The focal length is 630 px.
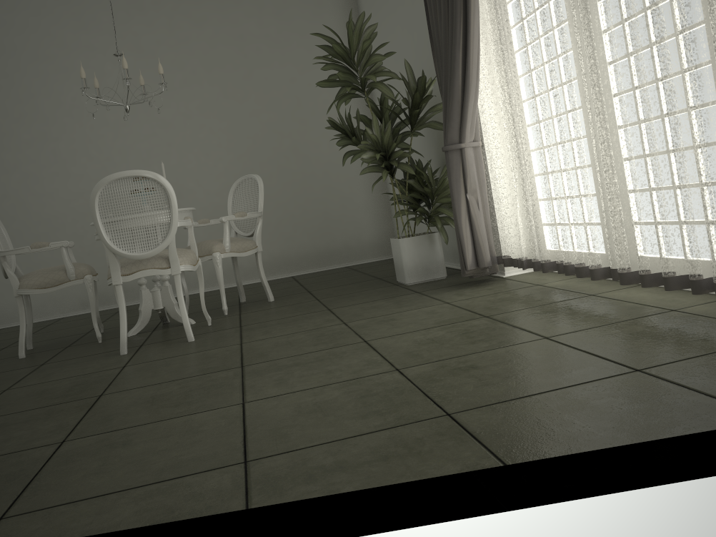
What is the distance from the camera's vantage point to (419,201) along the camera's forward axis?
5.12 metres

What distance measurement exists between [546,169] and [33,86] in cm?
558

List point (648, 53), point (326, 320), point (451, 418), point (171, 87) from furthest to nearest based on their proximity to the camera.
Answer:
point (171, 87)
point (326, 320)
point (648, 53)
point (451, 418)

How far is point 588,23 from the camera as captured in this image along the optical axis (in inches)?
107

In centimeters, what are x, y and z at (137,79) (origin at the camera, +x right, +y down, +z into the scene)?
(-239, -204, 668)

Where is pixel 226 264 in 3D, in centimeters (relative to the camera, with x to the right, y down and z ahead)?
(-145, -5, 699)

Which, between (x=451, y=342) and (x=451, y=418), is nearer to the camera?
(x=451, y=418)

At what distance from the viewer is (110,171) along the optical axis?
669cm

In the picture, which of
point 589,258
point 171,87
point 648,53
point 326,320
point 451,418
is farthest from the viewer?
point 171,87

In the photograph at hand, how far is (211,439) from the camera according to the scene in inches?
78.8

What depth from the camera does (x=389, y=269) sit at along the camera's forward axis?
20.0 ft

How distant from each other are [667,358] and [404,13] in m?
4.32

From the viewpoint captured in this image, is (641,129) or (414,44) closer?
(641,129)

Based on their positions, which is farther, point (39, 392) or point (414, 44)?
point (414, 44)

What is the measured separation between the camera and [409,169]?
4537mm

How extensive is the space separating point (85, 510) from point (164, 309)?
10.5 ft

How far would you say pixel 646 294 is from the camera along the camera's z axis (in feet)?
9.99

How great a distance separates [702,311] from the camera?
256cm

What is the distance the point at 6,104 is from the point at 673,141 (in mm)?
6486

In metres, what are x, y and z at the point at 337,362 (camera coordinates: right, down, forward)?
(-0.09, 0.39, 2.72)

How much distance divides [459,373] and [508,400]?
1.21 ft

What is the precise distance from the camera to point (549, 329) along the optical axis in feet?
8.77

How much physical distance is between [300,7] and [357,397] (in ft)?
19.4
